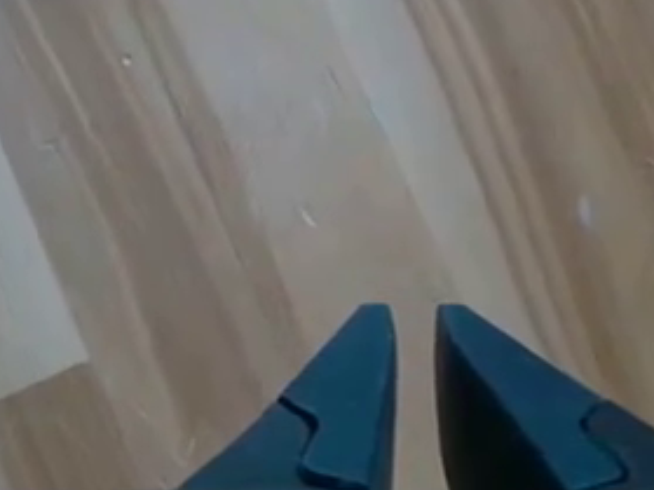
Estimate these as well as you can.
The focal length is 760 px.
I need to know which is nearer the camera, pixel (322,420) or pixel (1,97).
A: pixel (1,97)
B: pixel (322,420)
B: pixel (322,420)
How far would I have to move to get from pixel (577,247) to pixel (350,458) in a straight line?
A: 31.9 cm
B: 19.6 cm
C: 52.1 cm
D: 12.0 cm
D: 12.0 cm
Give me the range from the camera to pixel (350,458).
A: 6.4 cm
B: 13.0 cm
A: 6.4 cm
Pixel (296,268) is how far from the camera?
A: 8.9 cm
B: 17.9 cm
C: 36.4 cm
B: 17.9 cm
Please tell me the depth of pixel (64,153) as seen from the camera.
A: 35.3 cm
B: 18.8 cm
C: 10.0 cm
B: 18.8 cm
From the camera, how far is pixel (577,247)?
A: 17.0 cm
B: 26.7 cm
A: 17.0 cm
